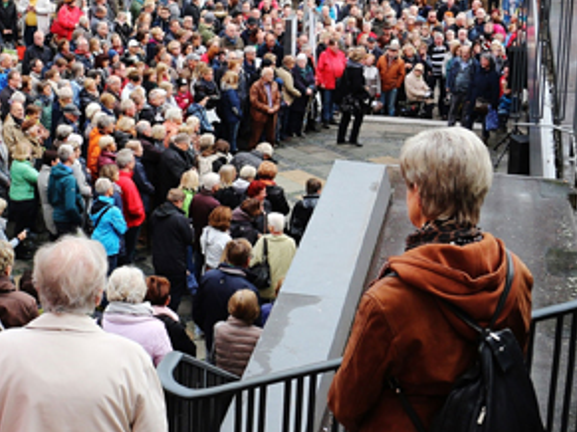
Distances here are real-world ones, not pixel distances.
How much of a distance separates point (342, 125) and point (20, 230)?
8.23m

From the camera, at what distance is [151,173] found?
14693 mm

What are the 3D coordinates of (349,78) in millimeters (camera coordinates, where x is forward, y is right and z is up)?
(21126, 903, 2041)

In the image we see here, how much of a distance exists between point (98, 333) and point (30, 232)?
37.1 ft

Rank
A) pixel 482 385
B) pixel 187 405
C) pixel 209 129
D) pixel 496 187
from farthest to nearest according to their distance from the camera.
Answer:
pixel 209 129 → pixel 496 187 → pixel 187 405 → pixel 482 385

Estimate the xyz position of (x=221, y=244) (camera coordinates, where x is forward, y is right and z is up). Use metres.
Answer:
(11.58, -0.55, -0.23)

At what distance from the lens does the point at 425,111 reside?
23.6m

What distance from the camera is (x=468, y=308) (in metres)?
3.40

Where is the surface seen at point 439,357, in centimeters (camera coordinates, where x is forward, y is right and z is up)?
(343, 35, -33)

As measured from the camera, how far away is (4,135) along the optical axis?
47.1 ft

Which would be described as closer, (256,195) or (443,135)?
(443,135)

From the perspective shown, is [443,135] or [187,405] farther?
[187,405]

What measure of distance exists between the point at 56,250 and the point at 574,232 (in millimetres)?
6567

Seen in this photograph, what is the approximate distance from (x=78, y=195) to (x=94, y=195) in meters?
0.37

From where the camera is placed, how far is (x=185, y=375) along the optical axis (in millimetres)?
5388

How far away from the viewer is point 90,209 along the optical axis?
517 inches

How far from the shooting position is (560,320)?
15.4 feet

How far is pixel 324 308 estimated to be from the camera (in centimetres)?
780

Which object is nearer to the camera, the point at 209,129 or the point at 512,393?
the point at 512,393

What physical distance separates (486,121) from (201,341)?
1037 cm

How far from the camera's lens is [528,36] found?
21.2 meters

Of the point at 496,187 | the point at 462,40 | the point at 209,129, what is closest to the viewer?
the point at 496,187

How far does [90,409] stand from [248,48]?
1765 cm
